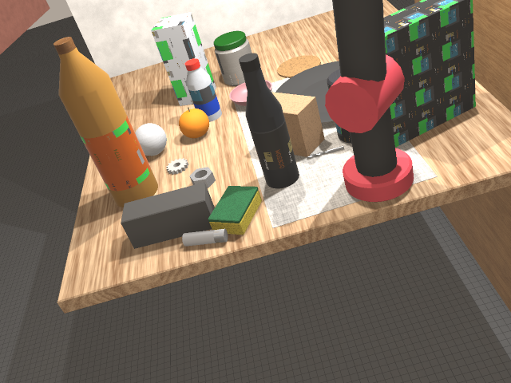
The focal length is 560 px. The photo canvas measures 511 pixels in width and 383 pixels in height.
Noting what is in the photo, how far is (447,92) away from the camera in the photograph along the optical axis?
95.4 cm

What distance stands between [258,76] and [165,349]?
1.16 m

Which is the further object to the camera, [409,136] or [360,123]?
[409,136]

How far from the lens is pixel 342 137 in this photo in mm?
1007

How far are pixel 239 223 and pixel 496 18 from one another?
2.293 ft

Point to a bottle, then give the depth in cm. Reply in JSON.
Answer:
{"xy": [267, 127], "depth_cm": 88.4}

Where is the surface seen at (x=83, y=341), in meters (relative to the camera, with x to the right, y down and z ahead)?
(-0.578, 0.503, 1.877)

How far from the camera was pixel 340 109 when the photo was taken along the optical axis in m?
0.79

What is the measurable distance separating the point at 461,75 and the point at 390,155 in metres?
0.23

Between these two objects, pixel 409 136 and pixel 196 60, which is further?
pixel 196 60

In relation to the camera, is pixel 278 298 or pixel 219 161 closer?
pixel 219 161

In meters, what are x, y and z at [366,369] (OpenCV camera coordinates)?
(0.300, 0.485, 1.518)

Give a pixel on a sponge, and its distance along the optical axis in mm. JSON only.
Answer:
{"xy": [235, 209], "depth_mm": 891}

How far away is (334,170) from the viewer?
95.8 centimetres

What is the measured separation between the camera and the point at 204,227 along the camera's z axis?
914mm

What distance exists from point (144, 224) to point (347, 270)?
1060mm

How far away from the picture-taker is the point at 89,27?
4.896ft

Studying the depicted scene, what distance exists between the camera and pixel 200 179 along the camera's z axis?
100.6 centimetres

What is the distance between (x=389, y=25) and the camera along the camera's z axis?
0.87 metres
